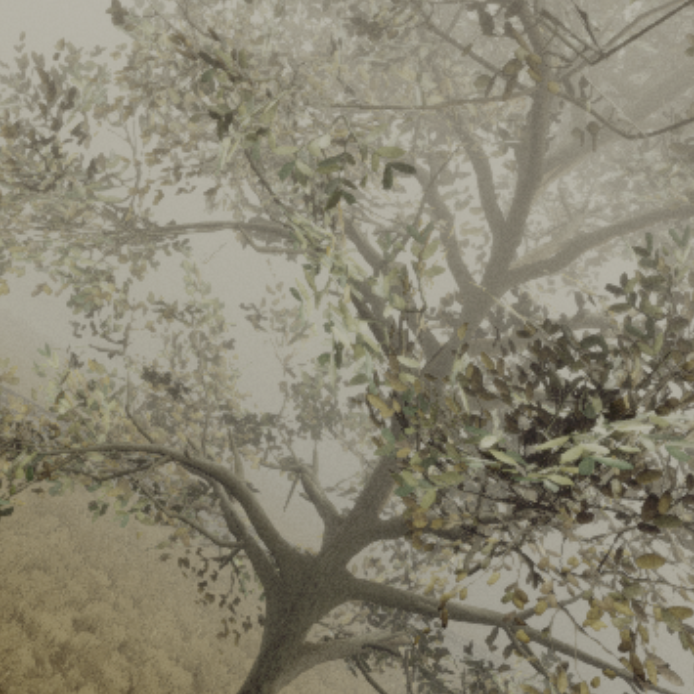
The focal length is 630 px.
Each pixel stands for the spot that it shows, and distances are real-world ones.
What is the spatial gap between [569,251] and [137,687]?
31.1 ft

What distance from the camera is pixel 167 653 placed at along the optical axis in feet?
38.5

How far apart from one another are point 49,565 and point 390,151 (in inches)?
464

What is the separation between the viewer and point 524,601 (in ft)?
14.1

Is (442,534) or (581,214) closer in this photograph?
(442,534)

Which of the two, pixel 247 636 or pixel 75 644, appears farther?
pixel 247 636

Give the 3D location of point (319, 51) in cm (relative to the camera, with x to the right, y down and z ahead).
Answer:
(-47, -494, 993)

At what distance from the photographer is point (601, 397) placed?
4.65 meters

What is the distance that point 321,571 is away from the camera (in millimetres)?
8445

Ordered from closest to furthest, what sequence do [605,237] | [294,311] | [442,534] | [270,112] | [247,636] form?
[270,112]
[442,534]
[605,237]
[294,311]
[247,636]

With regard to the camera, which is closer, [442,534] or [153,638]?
[442,534]

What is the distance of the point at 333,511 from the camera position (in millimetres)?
9294

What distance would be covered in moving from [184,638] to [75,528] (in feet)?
11.2

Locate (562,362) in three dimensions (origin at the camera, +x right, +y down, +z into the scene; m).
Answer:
(1.59, 0.09, 4.91)

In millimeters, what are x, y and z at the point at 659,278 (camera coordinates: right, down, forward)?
(2367, -556, 4998)

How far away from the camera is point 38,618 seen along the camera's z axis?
10222 millimetres

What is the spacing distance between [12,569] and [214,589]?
792 cm

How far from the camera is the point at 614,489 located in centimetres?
438

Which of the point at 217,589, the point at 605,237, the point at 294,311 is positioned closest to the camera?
the point at 605,237

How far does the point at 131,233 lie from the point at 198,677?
9.37 metres

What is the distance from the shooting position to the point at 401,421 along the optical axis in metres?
5.67

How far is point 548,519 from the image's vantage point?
17.3 feet
